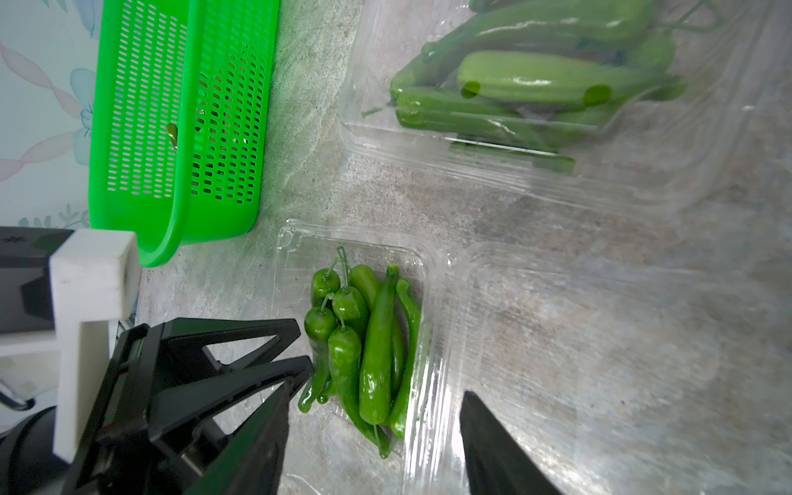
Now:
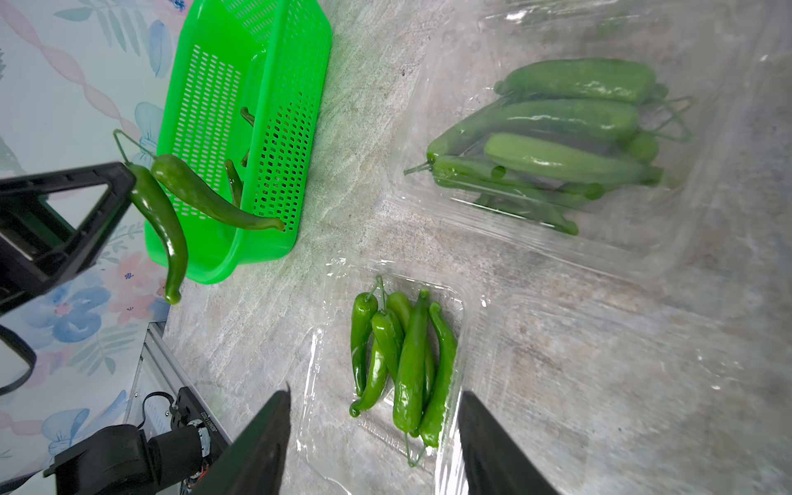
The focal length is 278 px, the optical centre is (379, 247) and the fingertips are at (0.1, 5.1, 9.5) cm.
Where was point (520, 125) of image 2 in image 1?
[501, 40]
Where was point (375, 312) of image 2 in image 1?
[337, 290]
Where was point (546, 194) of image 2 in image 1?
[535, 126]
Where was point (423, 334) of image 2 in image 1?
[389, 314]
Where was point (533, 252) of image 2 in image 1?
[520, 201]
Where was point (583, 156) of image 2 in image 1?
[580, 68]
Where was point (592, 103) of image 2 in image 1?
out of view
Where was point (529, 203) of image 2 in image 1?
[514, 139]
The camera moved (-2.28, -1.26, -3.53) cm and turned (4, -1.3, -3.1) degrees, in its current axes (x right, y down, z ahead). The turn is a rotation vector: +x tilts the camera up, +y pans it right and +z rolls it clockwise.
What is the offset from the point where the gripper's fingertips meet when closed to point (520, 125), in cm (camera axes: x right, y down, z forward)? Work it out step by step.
Match in image 1: (501, 40)
Lens distortion: small
With the camera's turn undone = (501, 40) rotated by (-4, 1.3, 3.1) degrees = (513, 73)
Parallax in y = 73 − 125 = -52 px
Pixels from centre = 73 − 247 = -174 px
Depth = (focal length × move down − pixels from centre × move ahead) / parallax = (278 × (-1.26) − (-174) × (-3.53)) / (-52) = (-350.28 − 614.22) / (-52) = -964.5 / (-52) = 18.5 cm
Right of the camera ≈ 9.4 cm
Down from the camera ≈ -7.6 cm
From the fingertips = (right, down, depth) − fingertips = (9.4, -7.6, 18.5) − (0.1, 5.1, 9.5) = (9.3, -12.7, 9.0) cm
If I closed now, would that point be between the fingertips? no
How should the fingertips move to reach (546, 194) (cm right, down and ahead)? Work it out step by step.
Match in image 1: (535, 126)
Lens distortion: small
With the camera's turn undone = (535, 126) rotated by (-4, 1.3, 3.1) degrees = (545, 156)
Parallax in y = 156 − 194 = -38 px
Pixels from centre = 156 − 247 = -91 px
Depth = (focal length × move down − pixels from centre × move ahead) / parallax = (278 × (-1.26) − (-91) × (-3.53)) / (-38) = (-350.28 − 321.23) / (-38) = -671.51 / (-38) = 17.7 cm
Right of the camera ≈ 10.7 cm
Down from the camera ≈ -3.1 cm
From the fingertips = (right, down, depth) − fingertips = (10.7, -3.1, 17.7) − (0.1, 5.1, 9.5) = (10.6, -8.2, 8.2) cm
If I closed now, would that point be between the fingertips? no
